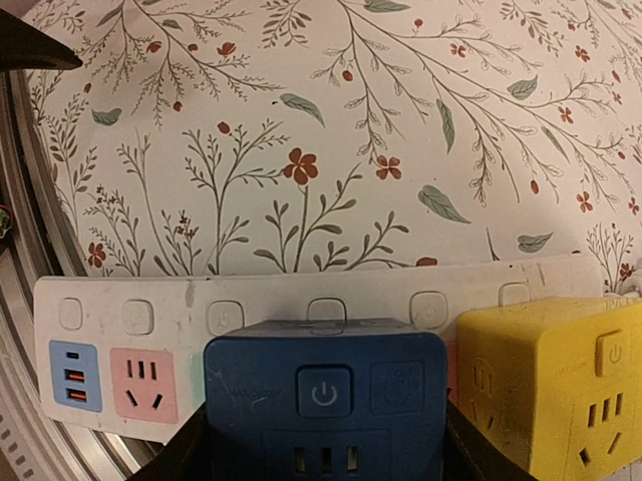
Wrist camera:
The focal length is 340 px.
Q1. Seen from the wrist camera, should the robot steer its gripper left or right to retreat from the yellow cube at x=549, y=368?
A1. Left.

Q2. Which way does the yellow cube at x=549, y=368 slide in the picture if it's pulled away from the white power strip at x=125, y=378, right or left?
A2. Right.

